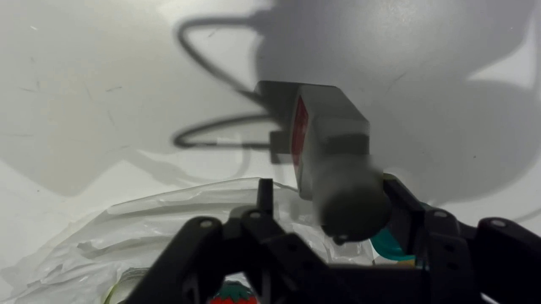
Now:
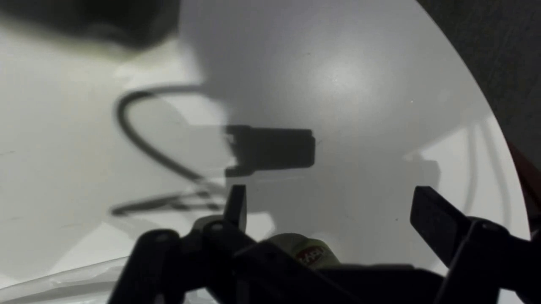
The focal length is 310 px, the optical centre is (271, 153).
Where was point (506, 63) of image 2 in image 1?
out of view
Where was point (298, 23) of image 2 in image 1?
out of view
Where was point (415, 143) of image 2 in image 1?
[506, 76]
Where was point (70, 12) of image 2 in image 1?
out of view
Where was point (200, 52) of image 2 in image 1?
out of view
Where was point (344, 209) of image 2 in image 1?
[419, 145]
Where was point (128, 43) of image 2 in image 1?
out of view
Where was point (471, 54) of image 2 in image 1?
out of view
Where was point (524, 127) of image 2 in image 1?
out of view
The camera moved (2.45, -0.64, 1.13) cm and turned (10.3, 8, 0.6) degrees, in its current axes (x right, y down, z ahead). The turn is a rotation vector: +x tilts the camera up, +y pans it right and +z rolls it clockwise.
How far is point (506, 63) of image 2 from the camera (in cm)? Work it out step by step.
Same point in image 1: out of view, so can't triangulate
Estimated depth ≈ 106.6 cm
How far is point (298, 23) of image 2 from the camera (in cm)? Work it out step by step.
Same point in image 1: out of view, so can't triangulate
Estimated depth ≈ 19.9 cm
